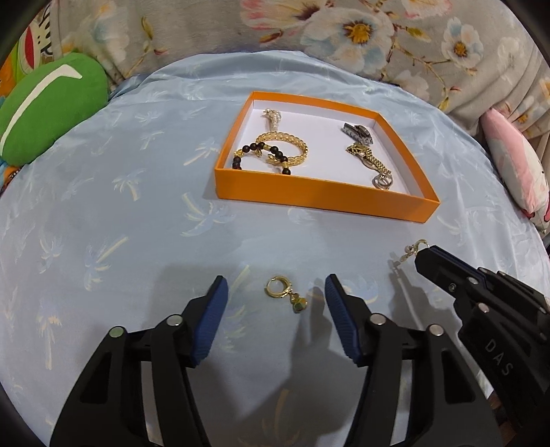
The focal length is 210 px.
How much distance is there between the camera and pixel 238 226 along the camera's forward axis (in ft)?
0.512

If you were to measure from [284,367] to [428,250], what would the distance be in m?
0.115

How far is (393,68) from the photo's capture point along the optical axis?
37.4cm

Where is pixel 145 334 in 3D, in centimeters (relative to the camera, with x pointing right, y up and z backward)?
(-5.4, -4.7, -6.8)

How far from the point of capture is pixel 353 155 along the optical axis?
23.8 centimetres

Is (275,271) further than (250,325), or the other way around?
(275,271)

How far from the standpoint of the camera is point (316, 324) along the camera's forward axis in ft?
0.378

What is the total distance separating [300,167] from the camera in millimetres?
210

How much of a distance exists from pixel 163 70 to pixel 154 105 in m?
0.141

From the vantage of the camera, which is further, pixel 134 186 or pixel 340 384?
pixel 134 186

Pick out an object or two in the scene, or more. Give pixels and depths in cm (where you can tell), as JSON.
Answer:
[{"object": "floral blanket", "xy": [343, 31]}, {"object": "pink pillow", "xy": [516, 171]}, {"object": "green plush cushion", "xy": [47, 110]}, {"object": "gold chain bracelet", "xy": [292, 146]}, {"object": "dark bead bracelet", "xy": [254, 153]}, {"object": "orange box", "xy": [309, 196], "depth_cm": 16.4}]

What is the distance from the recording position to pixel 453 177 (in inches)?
9.40

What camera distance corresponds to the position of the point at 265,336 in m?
0.109

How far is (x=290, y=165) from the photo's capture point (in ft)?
0.684

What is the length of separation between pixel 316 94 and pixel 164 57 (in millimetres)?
372

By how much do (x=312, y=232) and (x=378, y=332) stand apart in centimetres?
10.1

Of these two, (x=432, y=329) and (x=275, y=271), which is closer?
(x=432, y=329)

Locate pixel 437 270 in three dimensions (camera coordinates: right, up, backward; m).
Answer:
(0.101, -0.030, -0.100)
